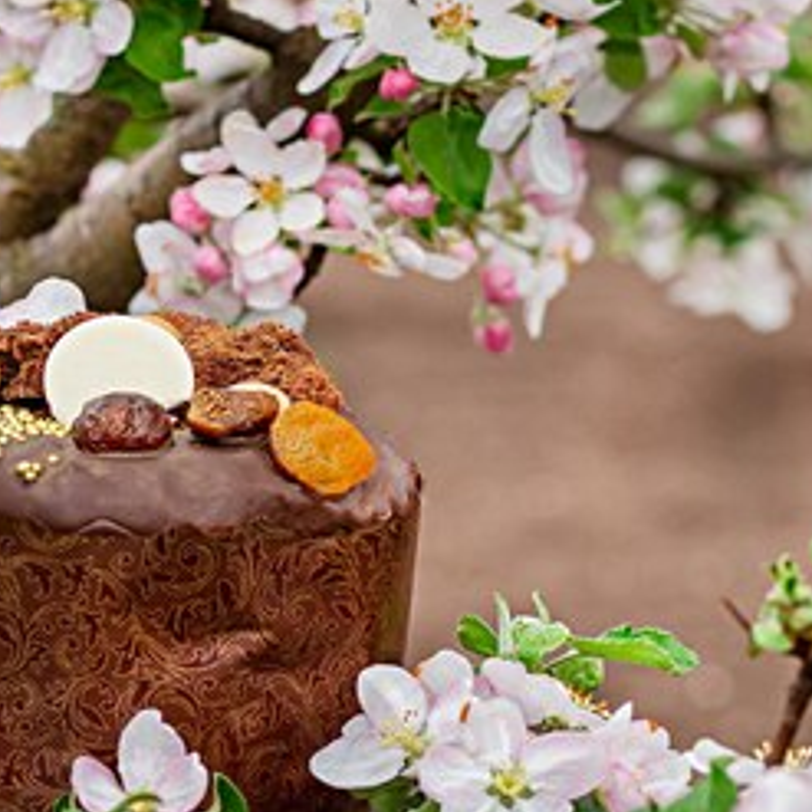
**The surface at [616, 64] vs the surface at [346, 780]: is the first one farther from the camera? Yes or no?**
yes

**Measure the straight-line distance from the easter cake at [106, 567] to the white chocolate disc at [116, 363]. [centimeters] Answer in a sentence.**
That's roughly 6.3 cm.

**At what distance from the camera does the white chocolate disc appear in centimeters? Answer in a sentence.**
Its depth is about 108.6 cm.

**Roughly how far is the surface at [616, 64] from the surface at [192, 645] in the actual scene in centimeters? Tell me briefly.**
Somewhere around 37.3 cm.

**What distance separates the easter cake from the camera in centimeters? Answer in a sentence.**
I'd estimate 104.5 cm.

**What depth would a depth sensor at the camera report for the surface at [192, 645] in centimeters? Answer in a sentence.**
It's 105.4 cm away.

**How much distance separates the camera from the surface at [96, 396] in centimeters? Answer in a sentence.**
I'd estimate 107.9 cm.

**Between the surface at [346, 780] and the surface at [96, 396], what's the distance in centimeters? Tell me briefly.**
Approximately 11.1 cm.

